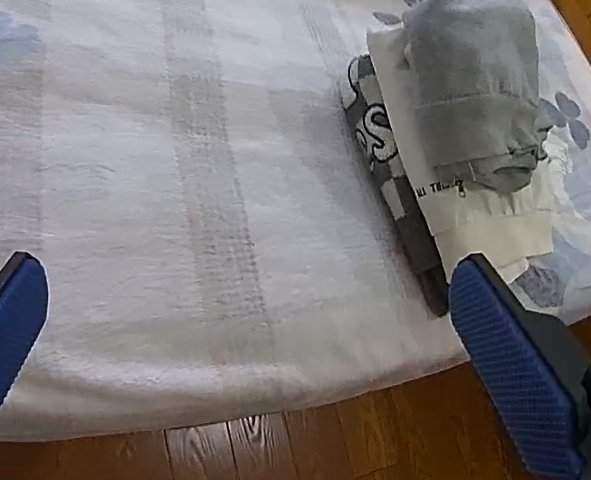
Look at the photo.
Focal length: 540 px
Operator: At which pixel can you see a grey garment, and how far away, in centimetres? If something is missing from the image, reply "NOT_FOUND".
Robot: (478, 86), 56.2cm
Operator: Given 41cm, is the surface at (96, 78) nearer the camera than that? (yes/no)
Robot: No
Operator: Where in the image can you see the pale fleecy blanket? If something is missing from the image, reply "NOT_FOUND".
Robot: (35, 68)
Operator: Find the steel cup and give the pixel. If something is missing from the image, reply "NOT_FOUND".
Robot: NOT_FOUND
